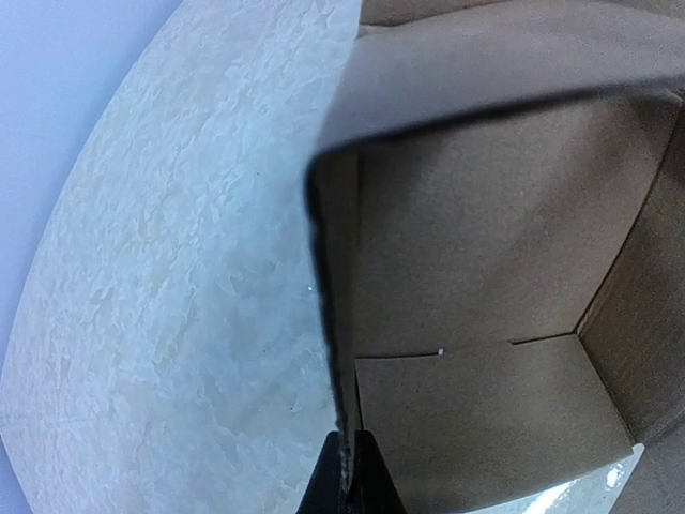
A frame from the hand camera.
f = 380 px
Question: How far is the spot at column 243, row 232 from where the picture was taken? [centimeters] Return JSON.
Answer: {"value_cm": 27.0}

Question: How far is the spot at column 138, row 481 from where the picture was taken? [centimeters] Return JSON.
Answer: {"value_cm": 27.4}

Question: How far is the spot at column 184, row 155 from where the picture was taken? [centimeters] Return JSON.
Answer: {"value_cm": 31.3}

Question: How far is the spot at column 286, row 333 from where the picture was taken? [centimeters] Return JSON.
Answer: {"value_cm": 24.2}

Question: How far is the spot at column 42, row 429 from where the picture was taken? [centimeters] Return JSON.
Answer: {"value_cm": 35.7}

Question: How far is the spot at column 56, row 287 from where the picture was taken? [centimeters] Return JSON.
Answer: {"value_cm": 37.5}

